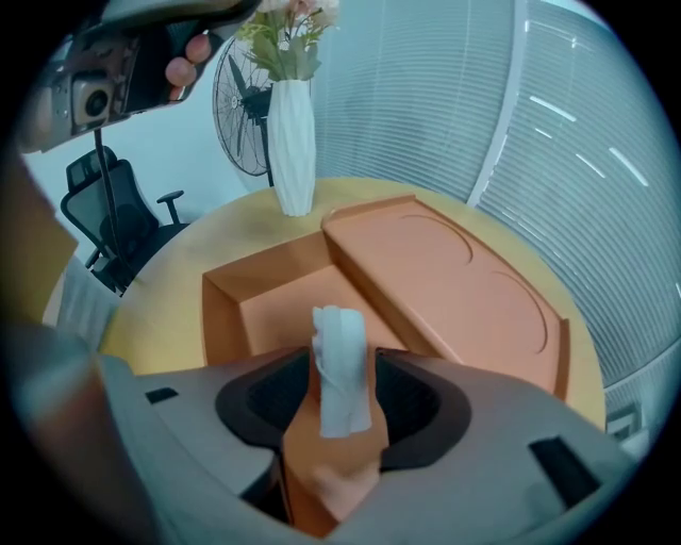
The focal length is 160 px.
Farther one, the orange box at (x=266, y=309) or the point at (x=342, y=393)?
orange box at (x=266, y=309)
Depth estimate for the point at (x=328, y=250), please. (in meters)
0.195
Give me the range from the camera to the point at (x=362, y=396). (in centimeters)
9.0
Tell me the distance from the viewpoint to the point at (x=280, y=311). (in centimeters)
17.0
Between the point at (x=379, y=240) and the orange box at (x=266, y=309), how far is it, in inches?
5.6
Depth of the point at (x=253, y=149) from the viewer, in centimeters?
80.1
